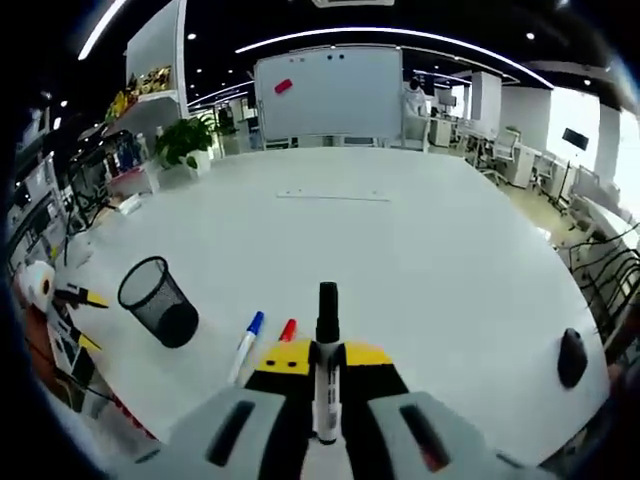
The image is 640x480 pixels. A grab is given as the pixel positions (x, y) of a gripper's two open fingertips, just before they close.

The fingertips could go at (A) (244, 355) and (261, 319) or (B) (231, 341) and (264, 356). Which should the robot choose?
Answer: B

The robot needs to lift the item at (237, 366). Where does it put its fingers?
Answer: [[236, 344], [259, 352]]

